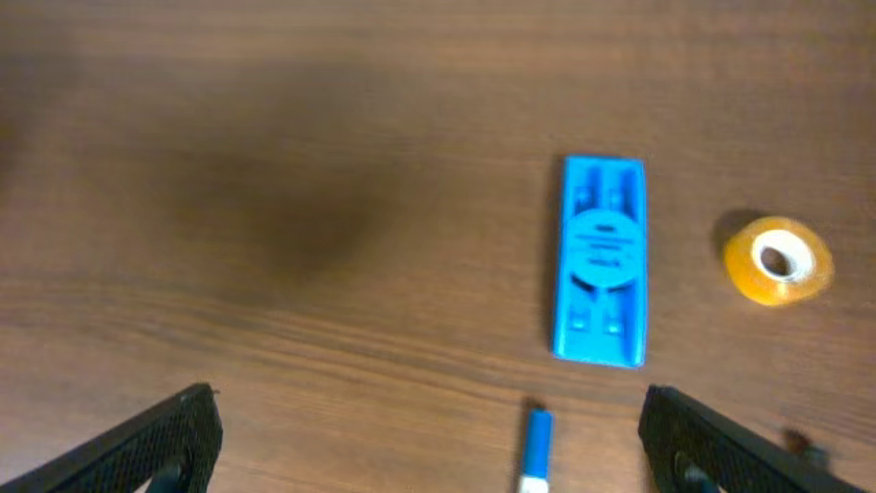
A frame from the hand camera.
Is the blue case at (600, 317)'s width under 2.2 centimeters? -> Nope.
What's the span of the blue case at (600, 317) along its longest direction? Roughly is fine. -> Approx. 15 centimeters.
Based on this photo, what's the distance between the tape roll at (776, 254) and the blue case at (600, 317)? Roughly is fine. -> Approx. 13 centimeters.
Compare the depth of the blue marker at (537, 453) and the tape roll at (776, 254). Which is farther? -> The tape roll.
